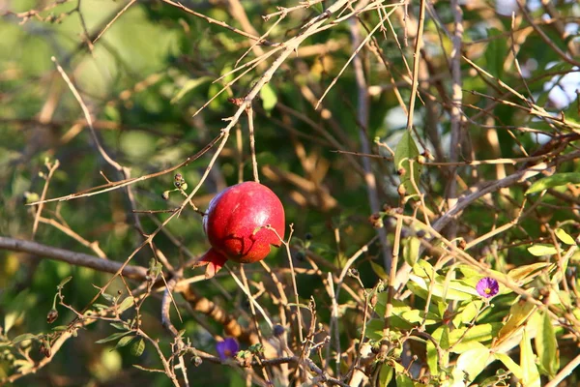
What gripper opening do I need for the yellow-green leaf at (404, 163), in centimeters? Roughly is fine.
2 cm.

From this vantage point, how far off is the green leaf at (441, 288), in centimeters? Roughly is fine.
95 cm.

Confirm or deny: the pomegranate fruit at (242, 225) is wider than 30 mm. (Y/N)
Y.

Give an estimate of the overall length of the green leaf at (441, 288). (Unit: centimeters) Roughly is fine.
6 cm.

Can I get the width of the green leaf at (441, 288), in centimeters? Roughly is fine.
2 cm.

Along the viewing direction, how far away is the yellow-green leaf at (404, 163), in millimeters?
955 mm.

